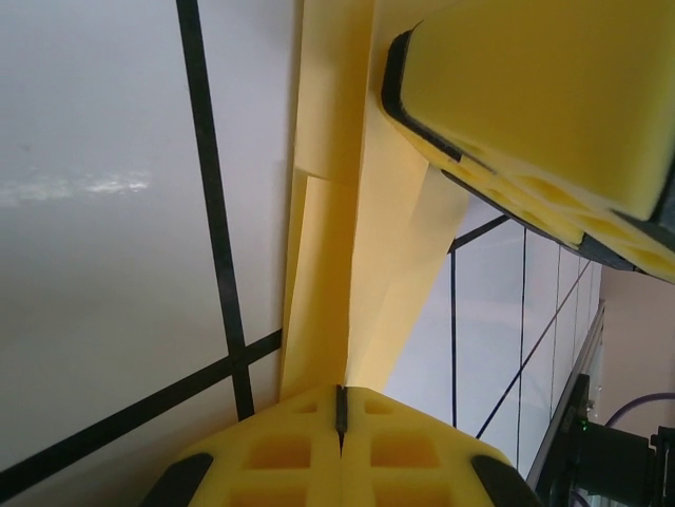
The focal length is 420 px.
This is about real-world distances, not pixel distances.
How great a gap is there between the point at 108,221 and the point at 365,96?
0.191 ft

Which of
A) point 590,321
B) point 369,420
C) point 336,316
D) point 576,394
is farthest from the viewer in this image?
point 590,321

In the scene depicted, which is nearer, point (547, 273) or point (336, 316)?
point (336, 316)

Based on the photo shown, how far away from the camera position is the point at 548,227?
10.2 cm

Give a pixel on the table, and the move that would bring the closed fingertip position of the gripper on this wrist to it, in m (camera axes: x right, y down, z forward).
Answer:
[95, 190], offset (-0.035, -0.043, -0.037)

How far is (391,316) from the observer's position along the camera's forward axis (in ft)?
0.399

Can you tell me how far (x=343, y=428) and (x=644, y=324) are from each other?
70.7cm

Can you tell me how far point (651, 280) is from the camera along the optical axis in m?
0.588

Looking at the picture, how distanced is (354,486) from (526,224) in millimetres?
86

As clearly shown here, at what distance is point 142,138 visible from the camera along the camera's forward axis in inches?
2.42

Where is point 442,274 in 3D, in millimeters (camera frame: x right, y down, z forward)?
(38, 6, 149)

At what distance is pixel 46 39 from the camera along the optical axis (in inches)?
2.01

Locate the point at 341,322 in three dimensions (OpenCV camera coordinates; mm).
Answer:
(1, 15, 97)

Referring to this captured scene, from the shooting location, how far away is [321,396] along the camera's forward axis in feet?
0.278

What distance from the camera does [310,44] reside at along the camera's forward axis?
84mm

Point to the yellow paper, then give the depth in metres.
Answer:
(338, 275), 0.095 metres

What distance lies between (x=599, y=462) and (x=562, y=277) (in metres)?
0.182

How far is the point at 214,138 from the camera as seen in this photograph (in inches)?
2.80

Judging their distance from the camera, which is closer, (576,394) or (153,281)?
(153,281)
